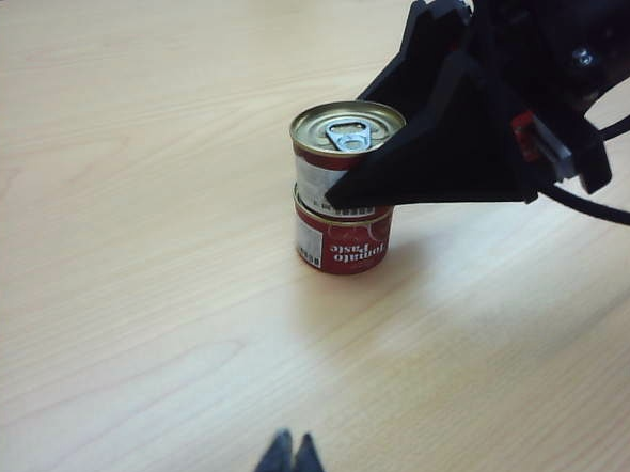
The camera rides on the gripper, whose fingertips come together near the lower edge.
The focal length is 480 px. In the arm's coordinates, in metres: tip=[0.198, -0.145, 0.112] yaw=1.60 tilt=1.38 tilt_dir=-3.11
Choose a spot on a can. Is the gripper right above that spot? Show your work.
Can: at (334, 246)
Going straight down, the gripper lands: below the picture
Gap right in the picture ≈ 0.003 m
Gap up in the picture ≈ 0.143 m
Picture right, in the arm's axes = (cos(yaw), sin(yaw)) = (cos(1.60), sin(1.60)) = (-0.029, 1.000)
Picture up, in the arm's axes = (-sin(yaw), cos(yaw)) = (-1.000, -0.029)
Move = gap right × picture right + gap up × picture up = 0.003 × (-0.029, 1.000) + 0.143 × (-1.000, -0.029) = (-0.143, -0.001) m
Target = tip + move = (0.198, -0.145) + (-0.143, -0.001) = (0.055, -0.146) m
Distance to move = √((-0.143)² + (-0.001)²) = 0.143 m
Lined up (within 0.02 m)? 0.143 ≥ 0.02, so no
